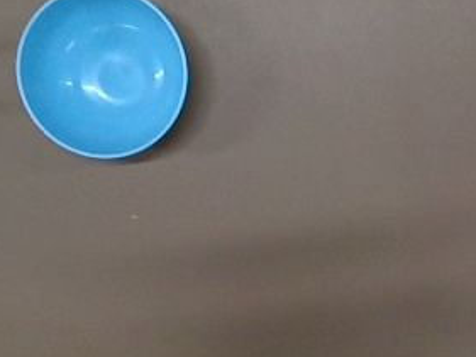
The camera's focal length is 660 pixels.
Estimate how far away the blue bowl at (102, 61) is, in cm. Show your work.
Physical size ~ 13.4 cm
Edges: (17, 71), (187, 71)
Apparent size = 187 - 17 = 170 px
Depth = focal length * physical size / apparent size = 660 * 13.4 / 170 = 52.0 cm
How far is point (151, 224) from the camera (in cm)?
58.1
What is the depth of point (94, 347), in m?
0.60
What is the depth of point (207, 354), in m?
0.60
